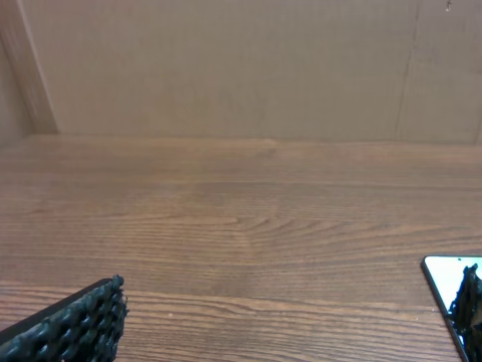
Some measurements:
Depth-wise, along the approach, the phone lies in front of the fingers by 18.1 centimetres.
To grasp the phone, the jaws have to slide right.
